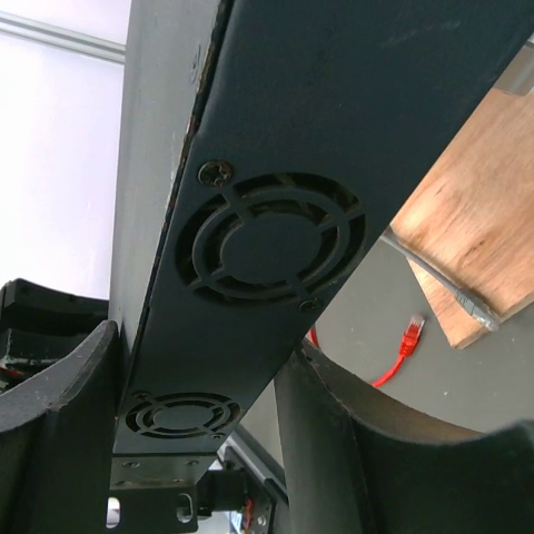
Prompt: From this vantage point, how far off is the wooden board at (487, 216)? A rough figure will do.
Response: Looking through the camera, the wooden board at (487, 216) is about 354 mm away.

